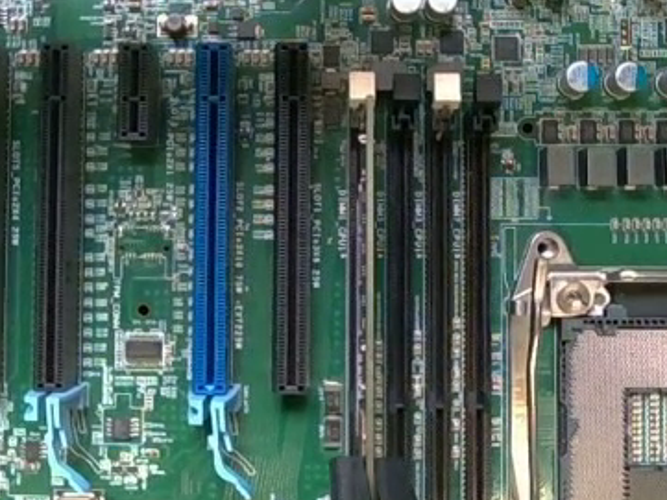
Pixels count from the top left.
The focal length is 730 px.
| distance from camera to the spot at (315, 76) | 19.4 cm |
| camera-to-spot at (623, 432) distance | 19.5 cm |
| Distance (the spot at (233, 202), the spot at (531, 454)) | 10.3 cm |
